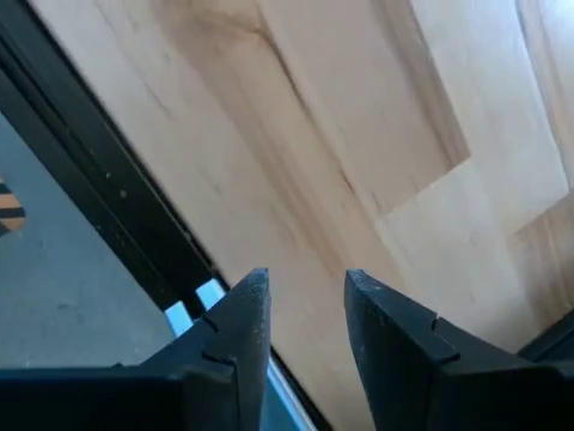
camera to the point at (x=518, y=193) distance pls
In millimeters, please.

Its depth is about 149 millimeters.

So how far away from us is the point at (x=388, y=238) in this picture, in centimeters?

The point at (x=388, y=238) sits about 13.7 centimeters away.

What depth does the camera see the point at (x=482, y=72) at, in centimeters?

Roughly 13.4 centimeters.

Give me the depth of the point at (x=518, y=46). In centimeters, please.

Estimated at 13.6 centimeters.

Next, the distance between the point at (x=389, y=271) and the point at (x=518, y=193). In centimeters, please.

Straight line: 5.9 centimeters.

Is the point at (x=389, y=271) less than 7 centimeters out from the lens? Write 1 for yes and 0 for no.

0

